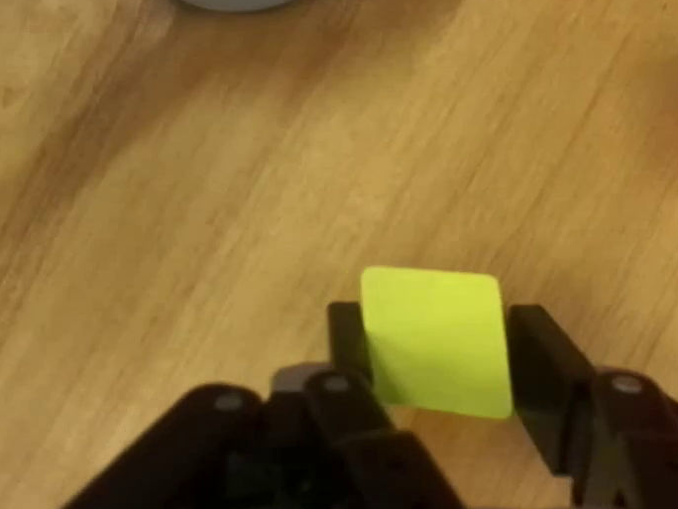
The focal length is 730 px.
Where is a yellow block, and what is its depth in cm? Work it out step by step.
Pixel: (430, 311)
Endpoints: (436, 271), (436, 410)
Span in the image = 410 - 271 = 139 px
Actual span: about 2.9 cm
Distance from the camera = focal length * actual span / span in the image = 730 * 2.9 / 139 = 15.2 cm
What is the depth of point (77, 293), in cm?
20.6
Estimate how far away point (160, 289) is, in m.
0.200
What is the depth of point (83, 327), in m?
0.203
